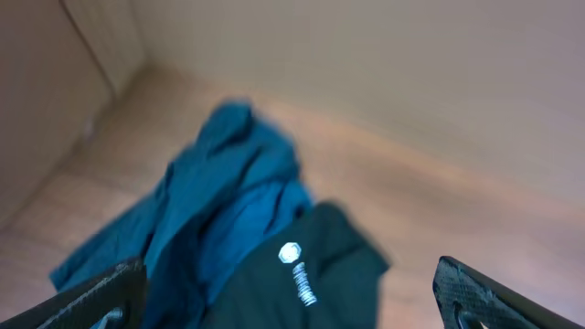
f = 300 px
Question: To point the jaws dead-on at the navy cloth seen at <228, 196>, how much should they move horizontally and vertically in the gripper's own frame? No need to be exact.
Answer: Shift 9 centimetres to the left and 15 centimetres down.

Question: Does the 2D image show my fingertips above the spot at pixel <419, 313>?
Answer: Yes.

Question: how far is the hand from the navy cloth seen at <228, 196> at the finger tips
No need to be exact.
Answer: My estimate: 33 centimetres.

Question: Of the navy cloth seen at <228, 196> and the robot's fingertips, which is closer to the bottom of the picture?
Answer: The robot's fingertips are nearer the bottom of the picture than the navy cloth seen at <228, 196>.

